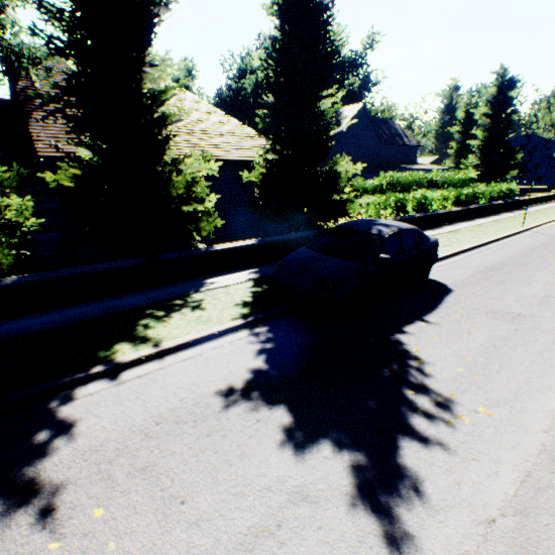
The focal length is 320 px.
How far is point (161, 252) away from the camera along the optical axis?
30.4 feet

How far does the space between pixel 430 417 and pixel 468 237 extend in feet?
42.2

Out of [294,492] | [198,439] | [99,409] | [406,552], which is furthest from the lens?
[99,409]

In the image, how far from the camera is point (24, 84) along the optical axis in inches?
426

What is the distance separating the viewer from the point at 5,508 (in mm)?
2779

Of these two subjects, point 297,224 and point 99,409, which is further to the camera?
point 297,224

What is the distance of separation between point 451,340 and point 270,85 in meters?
9.98

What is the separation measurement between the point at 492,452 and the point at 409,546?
60.7 inches

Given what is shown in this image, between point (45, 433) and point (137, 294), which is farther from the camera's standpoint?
point (137, 294)

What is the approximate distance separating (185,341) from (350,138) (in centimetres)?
4198

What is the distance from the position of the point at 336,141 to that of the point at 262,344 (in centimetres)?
3938

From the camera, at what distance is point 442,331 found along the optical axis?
20.2ft

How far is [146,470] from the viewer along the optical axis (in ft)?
10.4

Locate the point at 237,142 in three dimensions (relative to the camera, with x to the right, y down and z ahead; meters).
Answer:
(-1.82, -6.02, 14.35)

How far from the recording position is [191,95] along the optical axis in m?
15.3

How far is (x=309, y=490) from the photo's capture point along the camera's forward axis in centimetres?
303

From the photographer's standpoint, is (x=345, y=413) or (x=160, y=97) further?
(x=160, y=97)

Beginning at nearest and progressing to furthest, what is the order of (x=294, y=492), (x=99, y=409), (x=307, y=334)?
(x=294, y=492)
(x=99, y=409)
(x=307, y=334)

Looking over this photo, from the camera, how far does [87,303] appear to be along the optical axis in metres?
7.17

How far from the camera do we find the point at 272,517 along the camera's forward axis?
2.78m

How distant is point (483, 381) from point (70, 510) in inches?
202

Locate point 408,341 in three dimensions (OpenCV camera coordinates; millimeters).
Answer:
(2272, 1124, 5788)

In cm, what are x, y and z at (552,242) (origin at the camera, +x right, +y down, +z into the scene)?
(1131, -144, 1396)
